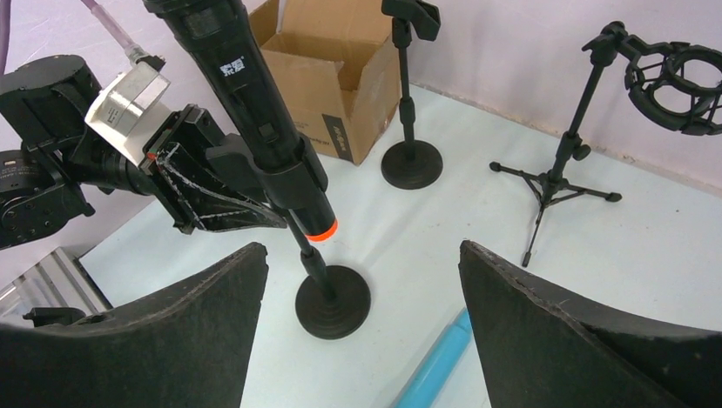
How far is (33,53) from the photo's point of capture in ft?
1.813

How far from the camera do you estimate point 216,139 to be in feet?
1.054

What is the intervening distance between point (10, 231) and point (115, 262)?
0.385 meters

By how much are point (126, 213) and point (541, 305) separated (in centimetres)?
86.3

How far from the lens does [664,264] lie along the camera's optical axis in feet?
1.660

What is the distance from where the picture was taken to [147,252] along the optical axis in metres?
0.660

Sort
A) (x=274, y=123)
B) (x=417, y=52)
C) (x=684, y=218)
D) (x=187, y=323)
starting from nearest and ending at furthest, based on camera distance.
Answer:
(x=187, y=323), (x=274, y=123), (x=684, y=218), (x=417, y=52)

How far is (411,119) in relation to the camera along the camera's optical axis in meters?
0.584

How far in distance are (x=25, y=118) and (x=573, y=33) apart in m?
0.669

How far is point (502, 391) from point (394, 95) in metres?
0.685

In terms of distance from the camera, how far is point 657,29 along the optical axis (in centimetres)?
48.9

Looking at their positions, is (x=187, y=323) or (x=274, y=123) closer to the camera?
(x=187, y=323)

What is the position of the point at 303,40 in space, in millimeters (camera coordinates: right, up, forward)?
(-121, 346, 794)

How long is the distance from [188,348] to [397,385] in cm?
44.2

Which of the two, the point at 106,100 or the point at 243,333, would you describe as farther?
the point at 106,100

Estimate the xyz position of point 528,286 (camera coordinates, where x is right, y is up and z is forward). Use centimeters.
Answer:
(4.3, -2.1, 9.6)

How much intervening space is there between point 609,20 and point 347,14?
0.450m

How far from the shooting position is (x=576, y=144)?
46.0cm

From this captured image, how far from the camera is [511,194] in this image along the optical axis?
0.614 meters

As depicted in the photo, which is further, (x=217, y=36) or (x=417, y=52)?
(x=417, y=52)

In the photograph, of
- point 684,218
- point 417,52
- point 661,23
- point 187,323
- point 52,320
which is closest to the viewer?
point 187,323

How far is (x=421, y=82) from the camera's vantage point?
0.834 m

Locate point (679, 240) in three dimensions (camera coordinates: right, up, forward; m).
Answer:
(0.452, -0.052, 0.522)
